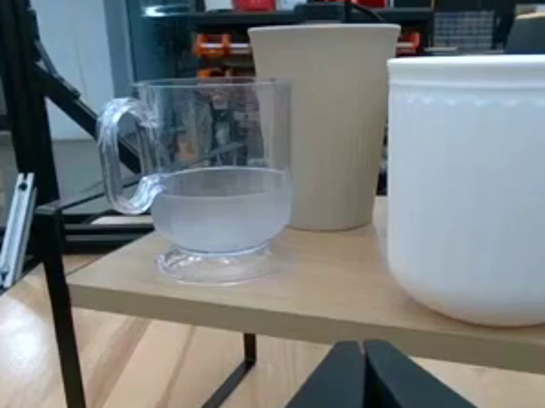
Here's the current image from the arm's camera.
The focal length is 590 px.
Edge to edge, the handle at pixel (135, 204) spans twenty-one millimetres.
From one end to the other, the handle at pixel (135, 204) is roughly forty-five millimetres.
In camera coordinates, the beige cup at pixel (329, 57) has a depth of two hundred eighty-seven millimetres.
